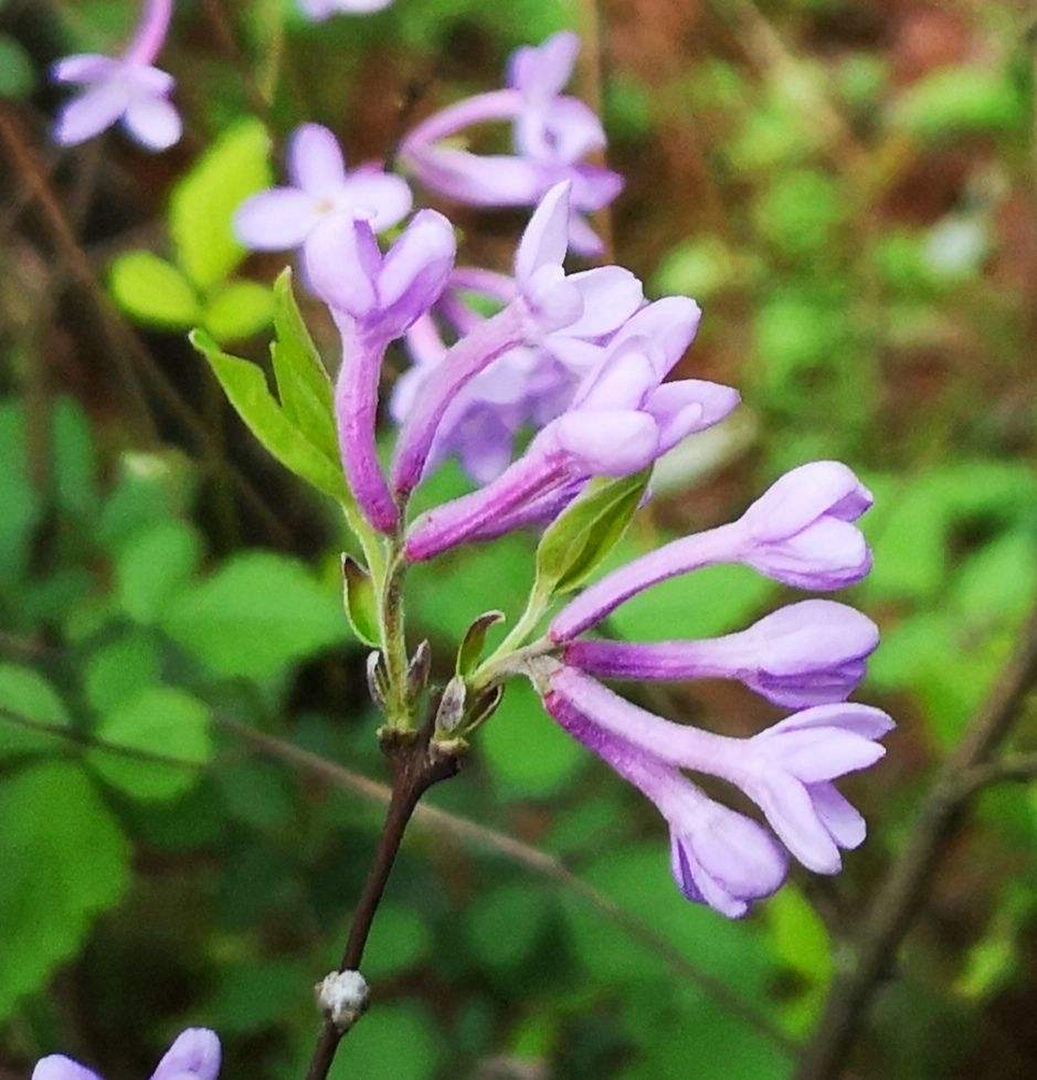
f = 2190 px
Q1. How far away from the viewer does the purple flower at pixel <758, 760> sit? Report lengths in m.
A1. about 0.096 m

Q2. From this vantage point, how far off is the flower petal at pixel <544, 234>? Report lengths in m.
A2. about 0.098 m

